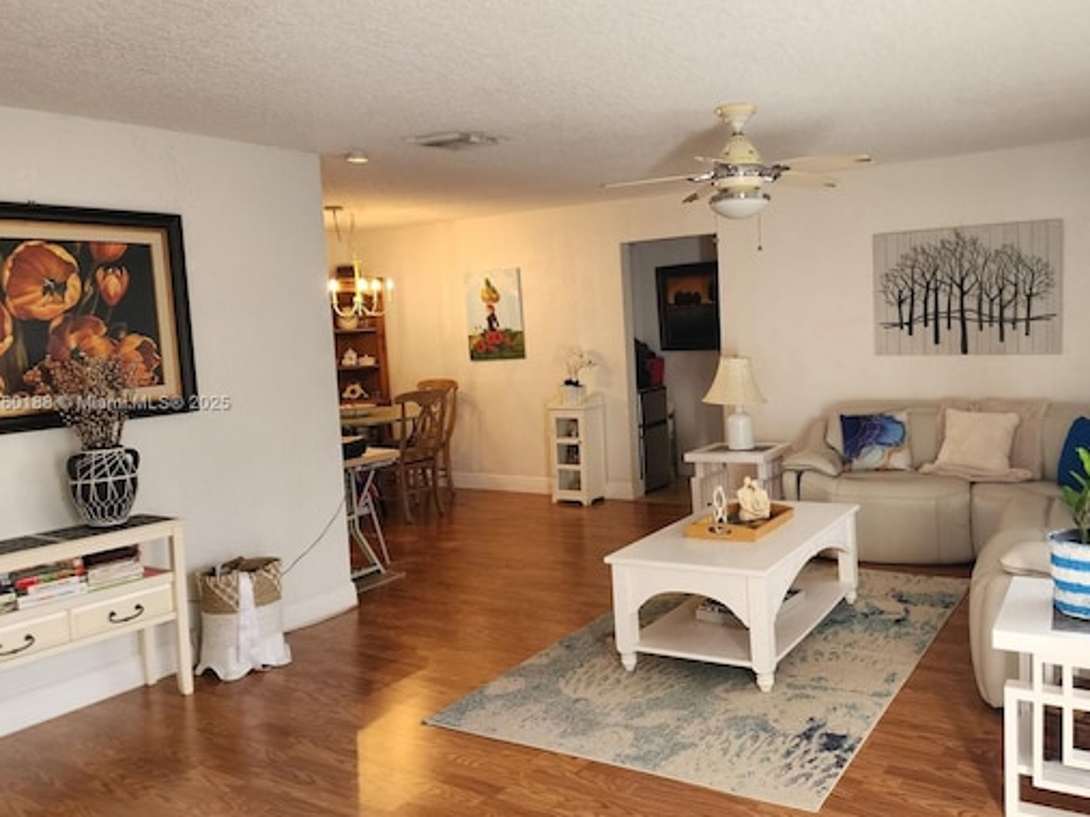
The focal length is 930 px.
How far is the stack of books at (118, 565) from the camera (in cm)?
353.0
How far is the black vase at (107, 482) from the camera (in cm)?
348.6
